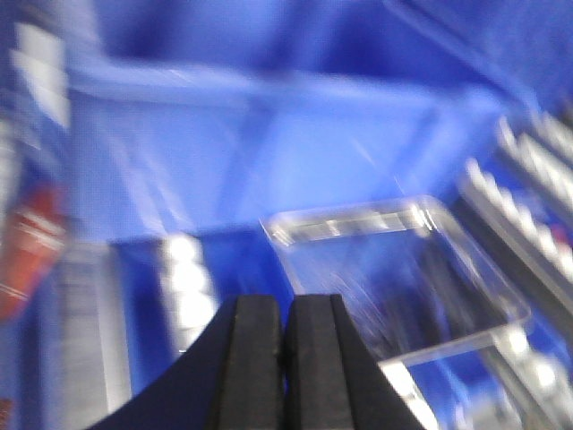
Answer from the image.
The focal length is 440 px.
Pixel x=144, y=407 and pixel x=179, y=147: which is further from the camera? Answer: pixel x=179, y=147
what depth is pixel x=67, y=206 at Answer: 0.332 m
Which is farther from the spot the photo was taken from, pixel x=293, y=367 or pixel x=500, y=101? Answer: pixel x=500, y=101
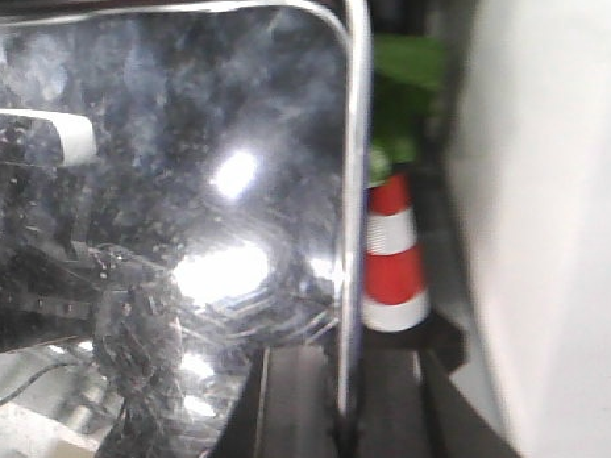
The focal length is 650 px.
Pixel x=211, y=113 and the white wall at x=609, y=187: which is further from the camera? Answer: the white wall at x=609, y=187
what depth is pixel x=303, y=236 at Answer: 0.157 m
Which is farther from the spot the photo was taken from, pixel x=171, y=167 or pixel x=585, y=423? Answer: pixel x=585, y=423
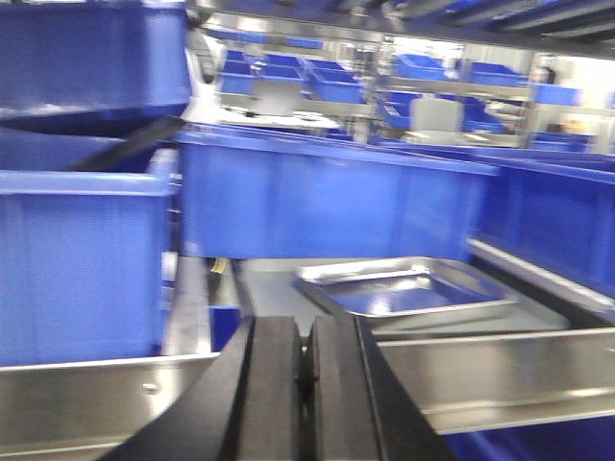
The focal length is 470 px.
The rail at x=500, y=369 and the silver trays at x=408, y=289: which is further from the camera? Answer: the silver trays
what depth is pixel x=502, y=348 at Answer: 0.476 m
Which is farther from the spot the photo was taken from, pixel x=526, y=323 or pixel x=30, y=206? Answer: pixel x=526, y=323
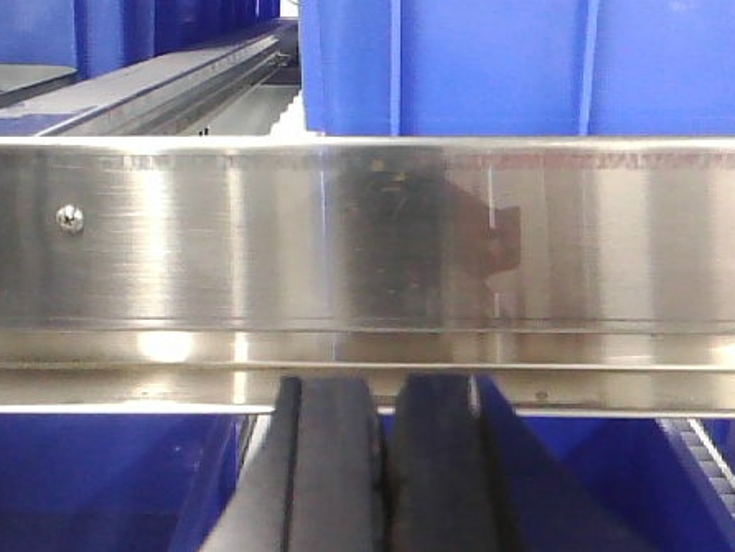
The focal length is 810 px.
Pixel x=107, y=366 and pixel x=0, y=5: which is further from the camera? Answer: pixel x=0, y=5
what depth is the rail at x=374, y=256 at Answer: 0.267 m
